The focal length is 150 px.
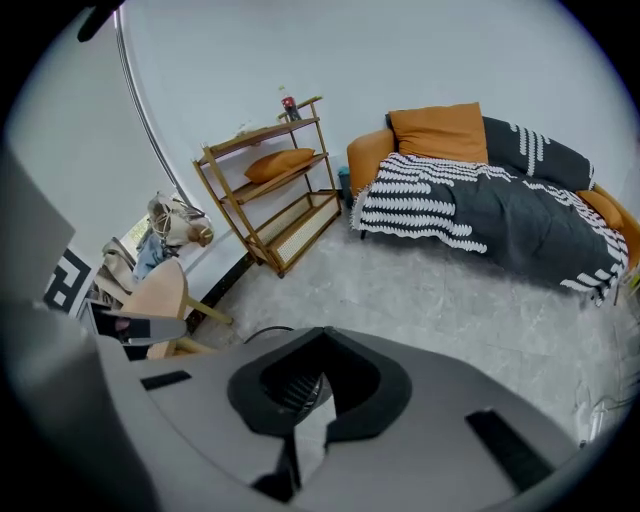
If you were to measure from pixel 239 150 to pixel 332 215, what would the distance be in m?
0.72

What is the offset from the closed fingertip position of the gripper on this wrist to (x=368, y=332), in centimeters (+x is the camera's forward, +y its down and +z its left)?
(41.9, 23.8, -17.2)

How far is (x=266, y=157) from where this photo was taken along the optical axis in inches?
26.76

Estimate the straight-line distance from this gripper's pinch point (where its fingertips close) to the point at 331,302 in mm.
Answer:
571

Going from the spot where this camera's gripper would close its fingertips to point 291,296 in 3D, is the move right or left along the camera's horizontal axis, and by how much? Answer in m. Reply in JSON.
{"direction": "left", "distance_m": 0.158}

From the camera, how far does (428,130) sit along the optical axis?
57.1cm

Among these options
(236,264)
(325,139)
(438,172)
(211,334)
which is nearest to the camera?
(438,172)

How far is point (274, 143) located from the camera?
85.0 cm

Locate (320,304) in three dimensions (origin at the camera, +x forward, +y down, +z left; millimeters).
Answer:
(658, 219, 19)

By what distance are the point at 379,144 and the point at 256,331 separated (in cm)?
103.5

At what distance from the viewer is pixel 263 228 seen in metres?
0.94

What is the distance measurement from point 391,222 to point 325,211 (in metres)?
0.48

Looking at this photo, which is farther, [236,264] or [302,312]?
[236,264]

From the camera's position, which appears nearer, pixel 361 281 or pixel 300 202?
pixel 361 281

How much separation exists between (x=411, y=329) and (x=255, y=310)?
714 millimetres

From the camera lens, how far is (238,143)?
1.526 feet

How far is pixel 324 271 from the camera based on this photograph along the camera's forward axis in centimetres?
78.9

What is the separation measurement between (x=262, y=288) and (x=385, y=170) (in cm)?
85.0

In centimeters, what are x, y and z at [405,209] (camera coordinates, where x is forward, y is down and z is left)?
(52.9, -17.8, -31.0)

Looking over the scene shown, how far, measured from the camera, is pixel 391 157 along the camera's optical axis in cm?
62.3

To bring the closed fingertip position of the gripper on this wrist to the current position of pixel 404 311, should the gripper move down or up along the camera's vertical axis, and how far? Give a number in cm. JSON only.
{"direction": "down", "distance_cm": 17.0}

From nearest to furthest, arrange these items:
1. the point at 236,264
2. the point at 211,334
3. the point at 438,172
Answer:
the point at 438,172 → the point at 211,334 → the point at 236,264

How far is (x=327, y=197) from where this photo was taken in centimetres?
108.5

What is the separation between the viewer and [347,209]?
1178 millimetres

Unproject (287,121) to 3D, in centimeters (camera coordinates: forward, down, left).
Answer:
(82.0, -92.2, 25.6)

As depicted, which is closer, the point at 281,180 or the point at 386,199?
the point at 386,199

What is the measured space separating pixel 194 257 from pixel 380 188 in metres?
0.94
